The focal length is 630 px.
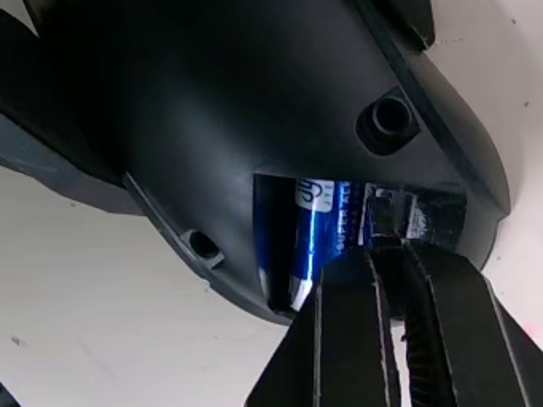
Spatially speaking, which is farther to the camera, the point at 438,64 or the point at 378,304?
the point at 438,64

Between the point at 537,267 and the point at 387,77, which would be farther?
the point at 537,267

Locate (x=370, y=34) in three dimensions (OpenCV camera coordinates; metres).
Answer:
(0.016, -0.028, 0.104)

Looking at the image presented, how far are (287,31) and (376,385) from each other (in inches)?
2.43

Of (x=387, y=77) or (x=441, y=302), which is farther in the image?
(x=387, y=77)

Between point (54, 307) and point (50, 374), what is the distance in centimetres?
2.3

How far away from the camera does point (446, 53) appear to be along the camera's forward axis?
0.408 ft

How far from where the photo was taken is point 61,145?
11.8 cm

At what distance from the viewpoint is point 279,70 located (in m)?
0.105

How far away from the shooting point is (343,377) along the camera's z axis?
66mm

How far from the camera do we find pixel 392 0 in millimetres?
107

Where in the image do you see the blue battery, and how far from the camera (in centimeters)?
[319,229], 12.0 centimeters

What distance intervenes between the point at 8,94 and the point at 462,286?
0.082 meters

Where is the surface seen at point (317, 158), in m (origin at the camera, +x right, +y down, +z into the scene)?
(0.008, -0.008, 0.106)

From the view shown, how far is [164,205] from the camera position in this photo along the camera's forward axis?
122mm

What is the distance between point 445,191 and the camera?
4.41 inches

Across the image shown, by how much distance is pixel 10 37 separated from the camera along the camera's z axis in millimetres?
118

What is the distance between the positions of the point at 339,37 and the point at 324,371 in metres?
0.058
